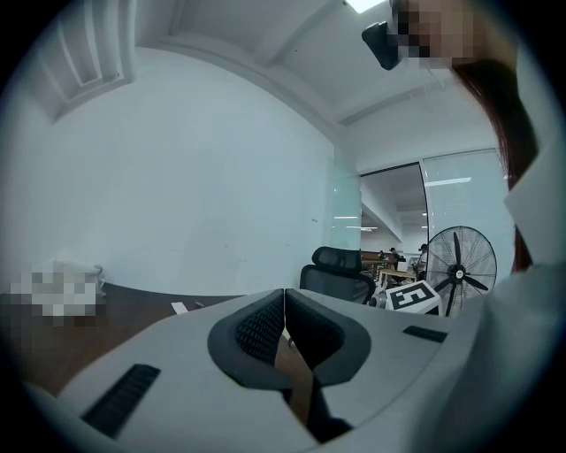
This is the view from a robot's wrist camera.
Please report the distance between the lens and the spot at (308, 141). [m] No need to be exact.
1.4

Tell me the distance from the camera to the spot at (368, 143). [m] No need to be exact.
2.1

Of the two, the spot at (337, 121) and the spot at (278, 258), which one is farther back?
spot at (337, 121)

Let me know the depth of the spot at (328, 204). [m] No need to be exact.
1.5

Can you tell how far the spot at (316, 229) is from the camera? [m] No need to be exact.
1.4

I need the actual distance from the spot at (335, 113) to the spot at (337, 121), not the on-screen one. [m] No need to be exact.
0.2

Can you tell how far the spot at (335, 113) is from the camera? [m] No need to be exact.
2.2

